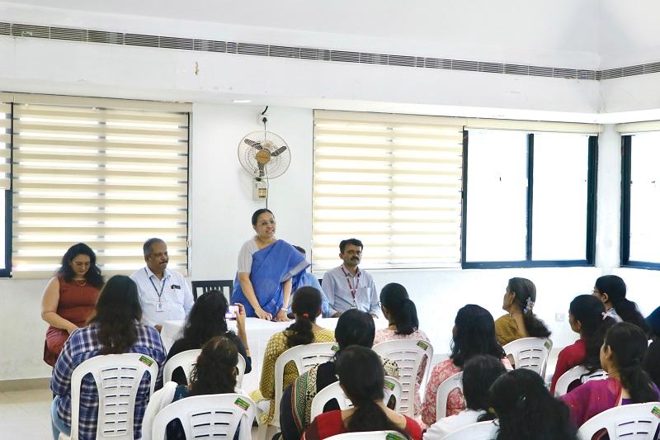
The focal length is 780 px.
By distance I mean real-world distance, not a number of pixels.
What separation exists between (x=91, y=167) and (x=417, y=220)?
10.4 ft

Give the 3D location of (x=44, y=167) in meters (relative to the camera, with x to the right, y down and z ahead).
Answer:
(-2.37, -0.43, 6.46)

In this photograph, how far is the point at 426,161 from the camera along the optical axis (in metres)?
7.78

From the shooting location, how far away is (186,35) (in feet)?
20.1

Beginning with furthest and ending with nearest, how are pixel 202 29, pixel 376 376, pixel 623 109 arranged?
pixel 623 109
pixel 202 29
pixel 376 376

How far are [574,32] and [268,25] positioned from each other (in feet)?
10.1

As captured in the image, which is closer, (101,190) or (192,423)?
(192,423)

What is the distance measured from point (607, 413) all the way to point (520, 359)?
1572 mm

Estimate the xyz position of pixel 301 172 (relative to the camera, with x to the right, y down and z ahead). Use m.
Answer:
(-0.27, -0.44, 7.25)

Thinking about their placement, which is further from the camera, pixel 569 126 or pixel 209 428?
pixel 569 126

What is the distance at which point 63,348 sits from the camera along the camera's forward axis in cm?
358

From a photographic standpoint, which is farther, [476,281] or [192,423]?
[476,281]

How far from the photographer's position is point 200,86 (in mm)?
6184

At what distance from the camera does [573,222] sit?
874cm

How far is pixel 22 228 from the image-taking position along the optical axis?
6.45 m

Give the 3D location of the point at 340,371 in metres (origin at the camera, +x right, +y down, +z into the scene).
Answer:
(0.03, 0.51, 2.62)

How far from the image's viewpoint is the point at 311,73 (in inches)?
258

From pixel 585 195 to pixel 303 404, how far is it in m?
6.32

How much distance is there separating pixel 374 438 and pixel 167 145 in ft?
15.8

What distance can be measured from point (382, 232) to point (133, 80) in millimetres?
2890

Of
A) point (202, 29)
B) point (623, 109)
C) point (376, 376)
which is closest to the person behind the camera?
point (376, 376)

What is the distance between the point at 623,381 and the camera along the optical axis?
9.99 feet

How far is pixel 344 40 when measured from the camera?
6.64m
